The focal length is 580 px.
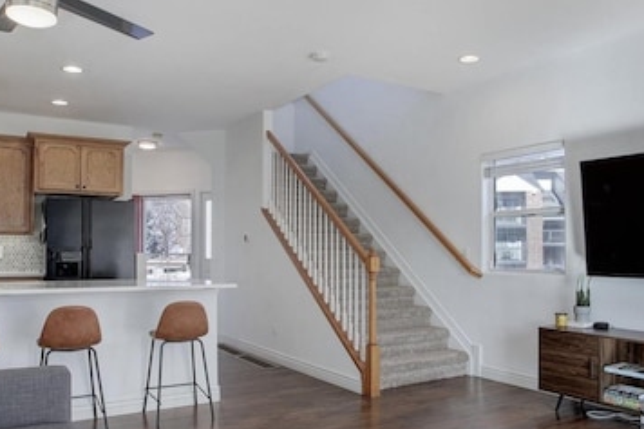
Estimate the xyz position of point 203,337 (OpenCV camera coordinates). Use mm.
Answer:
(-936, 987, 4624)

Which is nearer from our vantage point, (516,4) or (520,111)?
(516,4)

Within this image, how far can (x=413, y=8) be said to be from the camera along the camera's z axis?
366 cm

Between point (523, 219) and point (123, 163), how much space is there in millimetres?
4482

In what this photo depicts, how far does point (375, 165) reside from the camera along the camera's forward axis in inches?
264

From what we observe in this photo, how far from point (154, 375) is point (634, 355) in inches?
139

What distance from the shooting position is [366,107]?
699cm

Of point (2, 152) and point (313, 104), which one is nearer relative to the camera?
point (2, 152)

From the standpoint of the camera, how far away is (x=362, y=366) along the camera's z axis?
4.78 m

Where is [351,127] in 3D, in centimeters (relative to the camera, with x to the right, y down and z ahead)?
(38, -105, 722)

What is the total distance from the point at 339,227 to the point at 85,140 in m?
3.13

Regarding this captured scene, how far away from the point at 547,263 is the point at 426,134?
1.93 meters

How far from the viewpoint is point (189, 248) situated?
935 centimetres

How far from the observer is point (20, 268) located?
21.1ft

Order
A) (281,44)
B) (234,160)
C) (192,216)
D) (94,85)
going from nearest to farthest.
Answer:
(281,44) < (94,85) < (234,160) < (192,216)

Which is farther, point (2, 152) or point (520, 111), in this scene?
point (2, 152)

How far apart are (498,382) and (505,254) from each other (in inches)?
45.8

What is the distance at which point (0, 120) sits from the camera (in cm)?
650

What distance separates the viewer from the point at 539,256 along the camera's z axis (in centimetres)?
489

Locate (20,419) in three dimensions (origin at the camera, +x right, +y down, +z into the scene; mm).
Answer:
(-1284, 879, 2506)

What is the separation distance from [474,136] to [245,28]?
2468 mm

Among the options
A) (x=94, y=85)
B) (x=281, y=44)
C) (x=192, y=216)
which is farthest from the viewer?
(x=192, y=216)

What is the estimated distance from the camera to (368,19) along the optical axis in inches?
151
